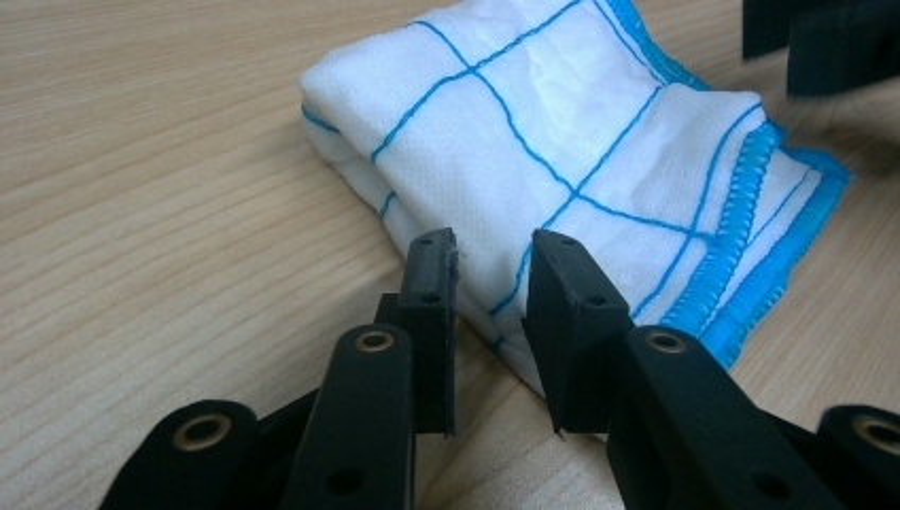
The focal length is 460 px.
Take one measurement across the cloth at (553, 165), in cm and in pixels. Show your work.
Actual size ~ 12.0 cm
Edges: (396, 33), (750, 330)
Size in pixels = sqrt((750 - 396)**2 + (330 - 33)**2) = 462 px
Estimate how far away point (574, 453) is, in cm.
10.4
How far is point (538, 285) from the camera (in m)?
0.09
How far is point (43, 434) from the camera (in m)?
0.09
